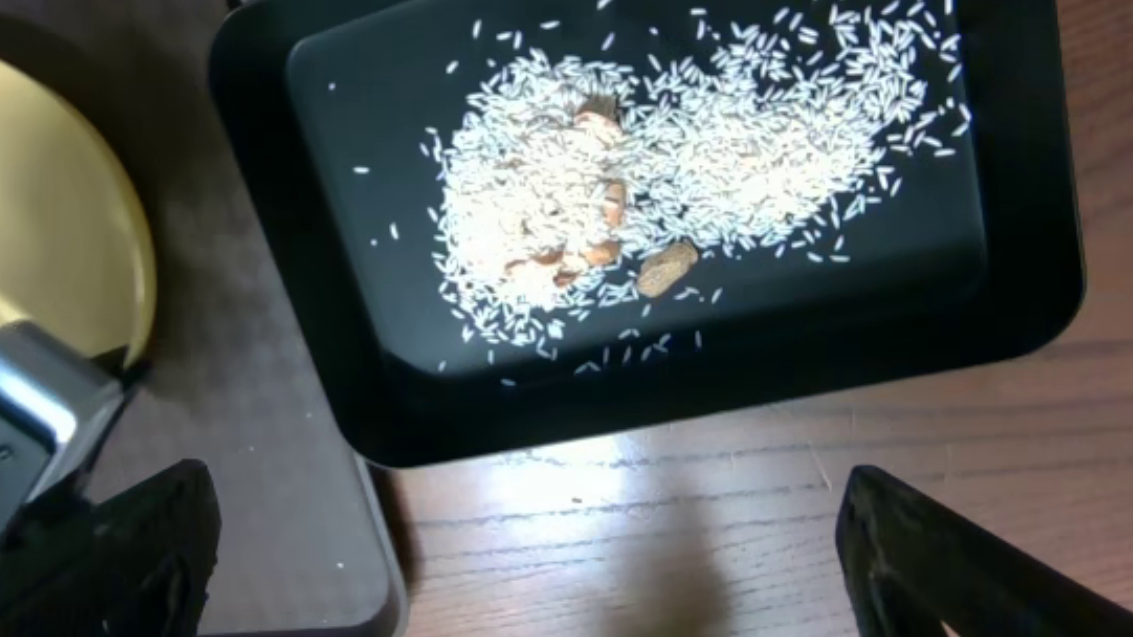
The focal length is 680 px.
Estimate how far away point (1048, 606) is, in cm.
6.4
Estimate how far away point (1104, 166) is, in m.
0.240
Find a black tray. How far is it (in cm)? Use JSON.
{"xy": [956, 294], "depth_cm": 26.0}
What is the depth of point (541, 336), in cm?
29.2
